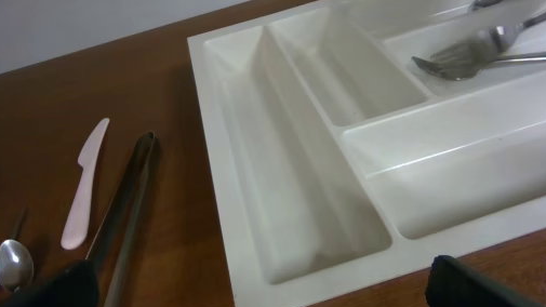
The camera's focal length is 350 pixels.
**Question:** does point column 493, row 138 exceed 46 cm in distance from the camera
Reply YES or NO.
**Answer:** NO

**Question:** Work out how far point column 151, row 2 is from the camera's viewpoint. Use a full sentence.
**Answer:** From the look of it, point column 151, row 2 is 53.6 cm from the camera.

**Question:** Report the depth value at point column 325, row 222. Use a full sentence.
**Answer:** The range from the camera to point column 325, row 222 is 25.9 cm.

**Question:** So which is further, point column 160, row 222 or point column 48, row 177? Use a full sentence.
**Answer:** Comparing point column 48, row 177 and point column 160, row 222, the more distant object is point column 48, row 177.

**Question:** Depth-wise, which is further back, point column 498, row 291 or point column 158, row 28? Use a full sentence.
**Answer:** Between point column 498, row 291 and point column 158, row 28, the object deeper in the scene is point column 158, row 28.

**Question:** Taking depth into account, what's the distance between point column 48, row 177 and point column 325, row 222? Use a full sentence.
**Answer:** Point column 48, row 177 and point column 325, row 222 sit about 28.2 cm from each other.

